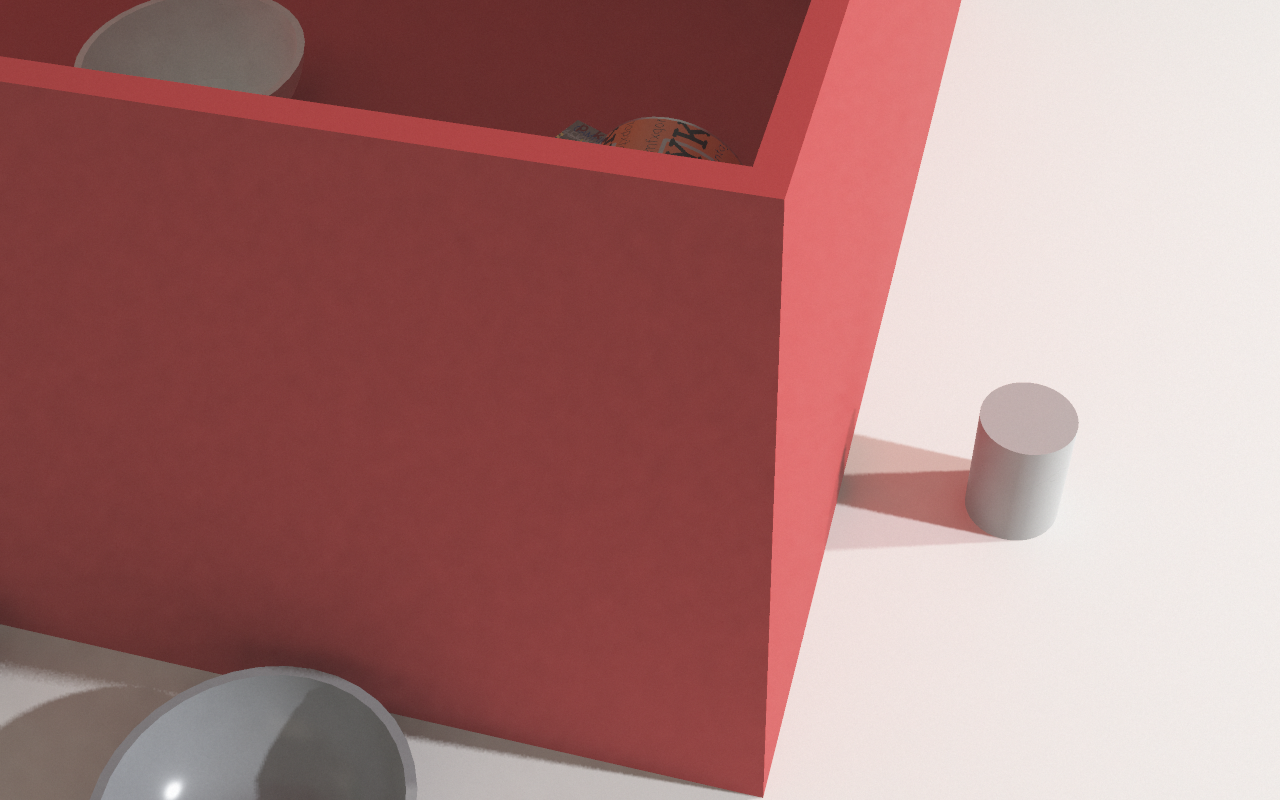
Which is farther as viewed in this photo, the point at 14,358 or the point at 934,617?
the point at 934,617

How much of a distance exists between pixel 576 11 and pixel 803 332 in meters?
0.389

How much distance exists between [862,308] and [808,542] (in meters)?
0.080

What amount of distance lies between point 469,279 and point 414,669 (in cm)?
16.2

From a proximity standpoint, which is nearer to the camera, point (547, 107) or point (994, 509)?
point (994, 509)

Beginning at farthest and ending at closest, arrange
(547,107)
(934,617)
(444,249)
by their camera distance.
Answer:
(547,107) → (934,617) → (444,249)

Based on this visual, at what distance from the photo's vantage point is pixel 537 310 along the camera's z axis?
0.335 meters

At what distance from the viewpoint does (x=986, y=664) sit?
0.485 metres

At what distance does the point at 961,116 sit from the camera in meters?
0.657

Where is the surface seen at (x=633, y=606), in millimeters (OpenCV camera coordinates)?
(-2, 51, 405)

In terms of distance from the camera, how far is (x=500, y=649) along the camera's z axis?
438mm

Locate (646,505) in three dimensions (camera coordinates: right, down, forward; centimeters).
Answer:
(0.1, 2.4, 37.4)

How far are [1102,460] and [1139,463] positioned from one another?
0.012m

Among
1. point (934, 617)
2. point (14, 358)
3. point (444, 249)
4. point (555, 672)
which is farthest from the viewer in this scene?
point (934, 617)

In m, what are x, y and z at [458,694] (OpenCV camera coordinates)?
(-0.051, 0.083, 0.462)

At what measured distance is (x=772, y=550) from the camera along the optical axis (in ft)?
1.227

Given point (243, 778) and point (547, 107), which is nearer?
point (243, 778)

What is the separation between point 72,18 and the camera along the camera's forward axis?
721mm

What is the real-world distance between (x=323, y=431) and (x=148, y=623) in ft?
0.431

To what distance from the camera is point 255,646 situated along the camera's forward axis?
0.474 m

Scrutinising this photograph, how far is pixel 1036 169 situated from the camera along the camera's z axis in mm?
633

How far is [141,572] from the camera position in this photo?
460 mm

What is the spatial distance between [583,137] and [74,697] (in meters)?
0.268
